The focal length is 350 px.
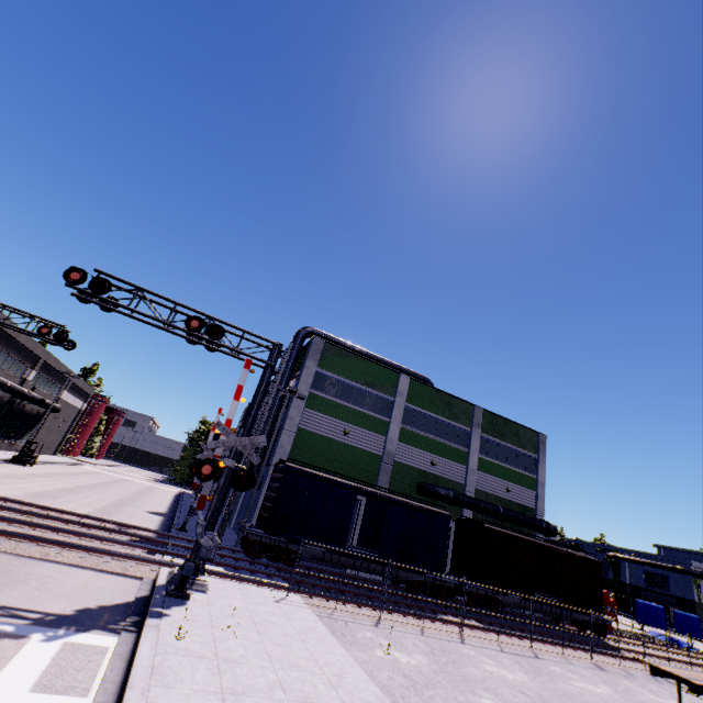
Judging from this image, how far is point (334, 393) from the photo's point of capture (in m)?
27.1

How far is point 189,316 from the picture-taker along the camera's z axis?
13.4 metres

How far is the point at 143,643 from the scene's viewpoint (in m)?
7.16

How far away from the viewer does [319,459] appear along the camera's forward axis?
2500 cm

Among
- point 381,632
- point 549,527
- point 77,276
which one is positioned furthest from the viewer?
point 549,527

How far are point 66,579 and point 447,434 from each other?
2600 centimetres

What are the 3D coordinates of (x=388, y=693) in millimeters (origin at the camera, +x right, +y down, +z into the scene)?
(954, 8875, 9117)

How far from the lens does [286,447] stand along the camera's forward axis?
2411cm

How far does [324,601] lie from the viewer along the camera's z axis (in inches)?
569

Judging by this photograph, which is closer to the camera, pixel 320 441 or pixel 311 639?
pixel 311 639

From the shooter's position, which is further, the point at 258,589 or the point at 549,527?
the point at 549,527

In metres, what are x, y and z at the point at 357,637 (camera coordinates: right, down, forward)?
(0.21, 9.98, 12.27)

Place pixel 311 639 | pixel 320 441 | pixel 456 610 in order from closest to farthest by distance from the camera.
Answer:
pixel 311 639 < pixel 456 610 < pixel 320 441

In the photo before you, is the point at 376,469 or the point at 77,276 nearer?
the point at 77,276

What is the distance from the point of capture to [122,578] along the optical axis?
11.3m

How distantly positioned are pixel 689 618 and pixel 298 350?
46.5m

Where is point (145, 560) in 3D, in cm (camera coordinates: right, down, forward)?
(-742, 753, 1266)

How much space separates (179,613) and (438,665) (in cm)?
897

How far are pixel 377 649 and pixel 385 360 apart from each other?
20926 mm

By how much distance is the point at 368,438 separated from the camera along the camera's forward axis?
27.0 metres

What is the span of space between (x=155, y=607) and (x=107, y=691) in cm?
349

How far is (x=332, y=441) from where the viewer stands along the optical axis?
25781 mm

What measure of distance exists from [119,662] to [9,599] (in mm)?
3680
